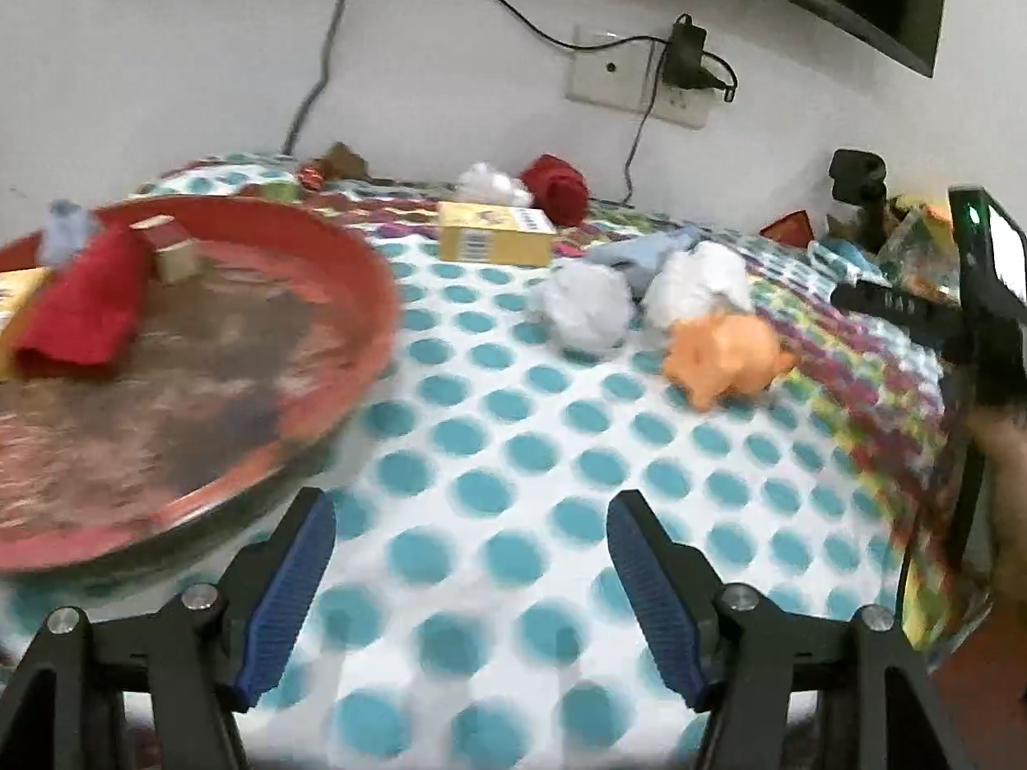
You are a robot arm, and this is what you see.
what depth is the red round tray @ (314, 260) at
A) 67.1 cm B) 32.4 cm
B) 32.4 cm
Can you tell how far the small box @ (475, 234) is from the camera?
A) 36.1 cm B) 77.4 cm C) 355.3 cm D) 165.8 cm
A) 36.1 cm
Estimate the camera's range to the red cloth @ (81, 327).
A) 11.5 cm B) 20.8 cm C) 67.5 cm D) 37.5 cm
B) 20.8 cm
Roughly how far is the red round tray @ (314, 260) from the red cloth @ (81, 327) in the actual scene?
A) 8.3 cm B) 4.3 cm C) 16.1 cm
C) 16.1 cm
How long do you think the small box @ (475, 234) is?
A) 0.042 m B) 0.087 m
B) 0.087 m
